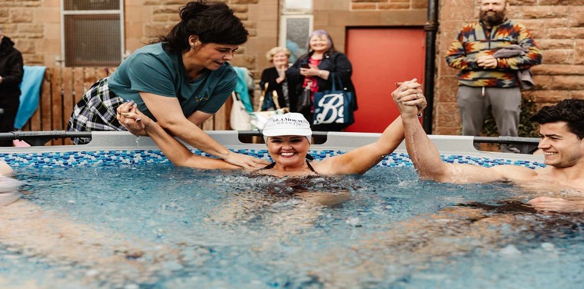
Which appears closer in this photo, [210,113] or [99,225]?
[99,225]

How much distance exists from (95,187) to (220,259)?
174 centimetres

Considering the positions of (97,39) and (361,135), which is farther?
(97,39)

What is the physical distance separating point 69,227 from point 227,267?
95 centimetres

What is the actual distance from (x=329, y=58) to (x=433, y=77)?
1.78 meters

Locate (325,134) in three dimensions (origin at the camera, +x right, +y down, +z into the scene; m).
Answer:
(0.26, -0.08, 4.97)

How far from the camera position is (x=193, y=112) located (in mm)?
4410

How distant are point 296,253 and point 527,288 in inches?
34.1

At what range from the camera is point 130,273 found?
7.56 feet

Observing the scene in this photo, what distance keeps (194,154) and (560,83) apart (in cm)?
468

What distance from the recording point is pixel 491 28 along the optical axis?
618cm

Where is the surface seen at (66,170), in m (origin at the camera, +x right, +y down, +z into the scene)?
(-1.59, 0.18, 4.53)

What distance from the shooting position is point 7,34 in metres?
9.48

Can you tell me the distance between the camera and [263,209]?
328cm

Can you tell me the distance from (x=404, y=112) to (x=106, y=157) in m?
2.36

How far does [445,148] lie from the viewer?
4684mm

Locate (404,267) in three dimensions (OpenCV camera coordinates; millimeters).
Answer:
(418, 457, 2383)

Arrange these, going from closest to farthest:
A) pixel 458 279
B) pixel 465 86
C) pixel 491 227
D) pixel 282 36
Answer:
pixel 458 279 → pixel 491 227 → pixel 465 86 → pixel 282 36

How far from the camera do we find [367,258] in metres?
2.49

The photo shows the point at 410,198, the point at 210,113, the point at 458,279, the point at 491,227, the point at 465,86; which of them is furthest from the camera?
the point at 465,86

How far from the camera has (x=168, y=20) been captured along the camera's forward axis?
9.14 meters

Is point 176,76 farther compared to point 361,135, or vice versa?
point 361,135

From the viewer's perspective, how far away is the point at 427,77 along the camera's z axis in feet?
25.6
